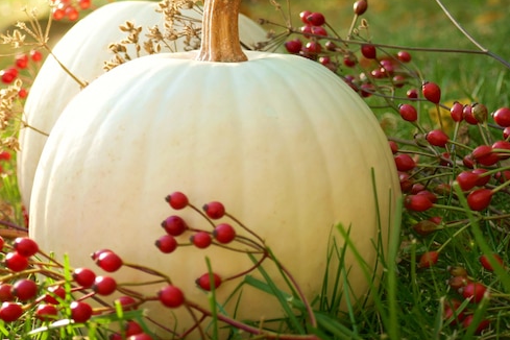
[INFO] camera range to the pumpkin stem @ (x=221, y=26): 75 cm
